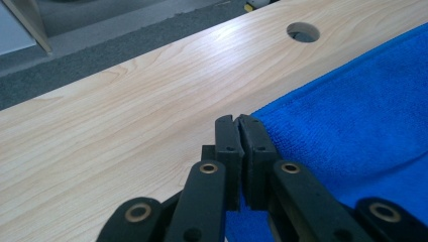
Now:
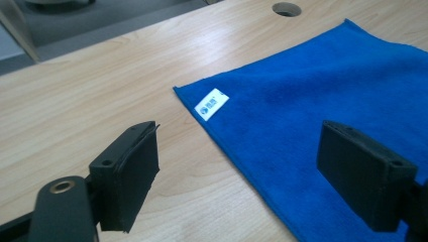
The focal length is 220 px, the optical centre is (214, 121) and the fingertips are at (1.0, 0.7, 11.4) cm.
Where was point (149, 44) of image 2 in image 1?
[148, 77]
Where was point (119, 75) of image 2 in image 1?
[113, 117]
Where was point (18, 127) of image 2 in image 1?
[5, 181]
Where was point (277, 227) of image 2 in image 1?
out of view
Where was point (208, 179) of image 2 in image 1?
out of view
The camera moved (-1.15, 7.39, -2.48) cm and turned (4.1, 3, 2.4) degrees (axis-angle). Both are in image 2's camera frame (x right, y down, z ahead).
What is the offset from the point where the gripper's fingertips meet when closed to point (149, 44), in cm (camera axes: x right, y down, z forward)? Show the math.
In image 1: (148, 77)
Lens distortion: small
Without the rotation = (148, 77) rotated by (-4.1, -3, -2.4) degrees = (135, 96)
Parallax in y = 96 - 44 = 52 px
Pixels from centre = 96 - 121 = -25 px
Depth = (focal length * move down - pixels from centre * move ahead) / parallax = (220 * 7.39 - (-25) * (-2.48)) / 52 = (1625.8 - 62) / 52 = 1563.8 / 52 = 30.1 cm
Right of the camera = (x - centre x) * depth / focal length = (149 - 214) * 30.1 / 220 = -8.9 cm
Down from the camera = (y - centre y) * depth / focal length = (44 - 121) * 30.1 / 220 = -10.5 cm
From the fingertips = (right, down, depth) - fingertips = (-8.9, -10.5, 30.1) - (1.0, 0.7, 11.4) = (-9.9, -11.2, 18.7) cm
Between the fingers? no
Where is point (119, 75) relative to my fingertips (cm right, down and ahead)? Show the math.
In image 1: (113, 117)
Lens distortion: small
Without the rotation = (113, 117) rotated by (-4.1, -3, -2.4) degrees = (99, 137)
Parallax in y = 137 - 75 = 62 px
Pixels from centre = 137 - 121 = 16 px
Depth = (focal length * move down - pixels from centre * move ahead) / parallax = (220 * 7.39 - 16 * (-2.48)) / 62 = (1625.8 - (-39.68)) / 62 = 1665.48 / 62 = 26.9 cm
Right of the camera = (x - centre x) * depth / focal length = (119 - 214) * 26.9 / 220 = -11.6 cm
Down from the camera = (y - centre y) * depth / focal length = (75 - 121) * 26.9 / 220 = -5.6 cm
From the fingertips = (right, down, depth) - fingertips = (-11.6, -5.6, 26.9) - (1.0, 0.7, 11.4) = (-12.6, -6.3, 15.5) cm
Between the fingers? no
